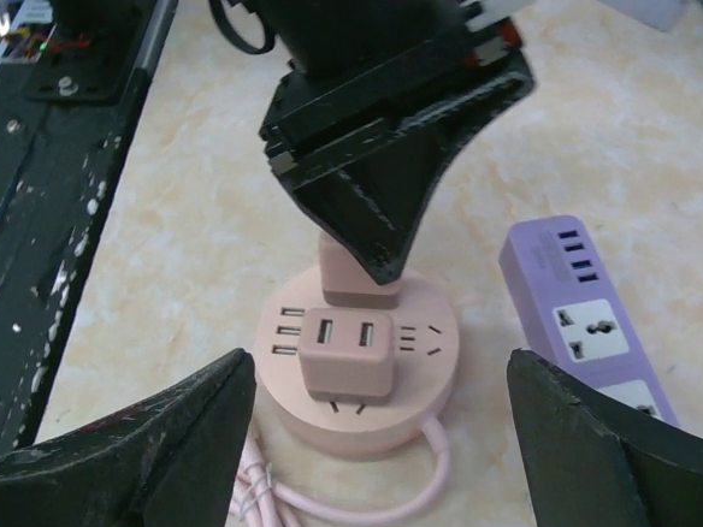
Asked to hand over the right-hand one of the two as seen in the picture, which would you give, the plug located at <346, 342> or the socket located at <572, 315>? The socket.
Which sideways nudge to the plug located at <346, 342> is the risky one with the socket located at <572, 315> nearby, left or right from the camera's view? Right.
